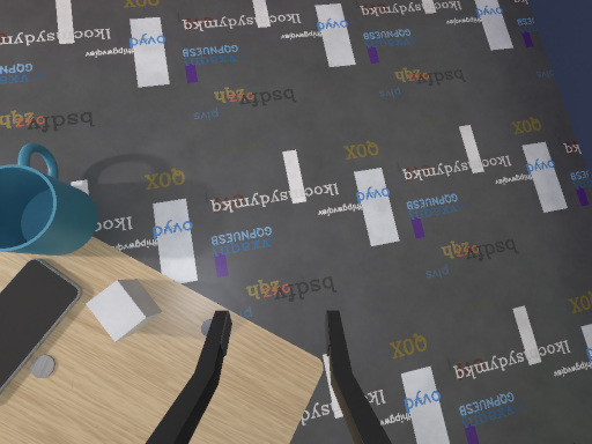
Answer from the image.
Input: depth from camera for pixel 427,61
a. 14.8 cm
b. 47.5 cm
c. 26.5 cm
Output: b.
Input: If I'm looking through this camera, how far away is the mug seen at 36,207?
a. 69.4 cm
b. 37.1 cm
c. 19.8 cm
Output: b.
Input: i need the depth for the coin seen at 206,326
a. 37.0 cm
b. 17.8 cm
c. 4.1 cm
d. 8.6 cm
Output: a.
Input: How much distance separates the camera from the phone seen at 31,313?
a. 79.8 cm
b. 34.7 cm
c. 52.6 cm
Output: b.
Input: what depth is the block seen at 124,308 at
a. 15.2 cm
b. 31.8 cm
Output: b.
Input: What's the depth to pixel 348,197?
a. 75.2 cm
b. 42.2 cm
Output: b.
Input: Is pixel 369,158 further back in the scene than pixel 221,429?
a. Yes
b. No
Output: a.
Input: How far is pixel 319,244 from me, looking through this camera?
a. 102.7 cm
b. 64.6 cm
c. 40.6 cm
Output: c.
